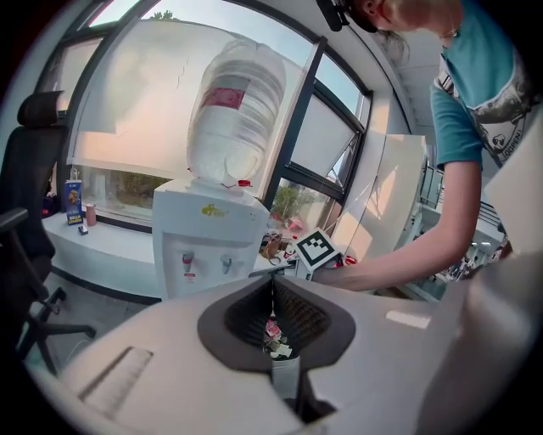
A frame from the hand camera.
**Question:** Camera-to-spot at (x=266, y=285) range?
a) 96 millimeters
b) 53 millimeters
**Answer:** a)

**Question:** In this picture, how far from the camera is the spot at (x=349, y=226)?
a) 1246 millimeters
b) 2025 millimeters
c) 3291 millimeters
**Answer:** a)

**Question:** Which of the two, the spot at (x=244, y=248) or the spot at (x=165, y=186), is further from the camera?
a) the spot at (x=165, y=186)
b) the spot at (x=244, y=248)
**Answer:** b)

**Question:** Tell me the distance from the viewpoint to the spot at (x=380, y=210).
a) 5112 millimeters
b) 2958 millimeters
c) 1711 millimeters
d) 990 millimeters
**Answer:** d)

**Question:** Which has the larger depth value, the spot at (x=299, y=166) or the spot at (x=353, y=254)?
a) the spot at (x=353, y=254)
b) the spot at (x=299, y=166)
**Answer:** a)

